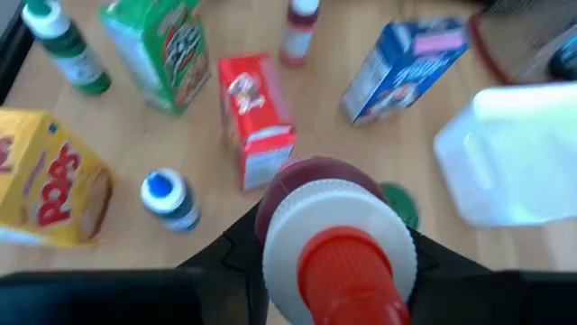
> distance from camera to the point at [277, 117]?
Approx. 200 mm.
> checking depth order, the point at [462, 101] or the point at [330, 156] nearer the camera?
The point at [330, 156].
> Camera distance of the point at [517, 63]?
Approx. 400 mm.
> What's the depth of the point at [308, 74] in this frame?
Approx. 376 mm.
> Is the point at [31, 141] or the point at [112, 87] the nearer one?
The point at [31, 141].
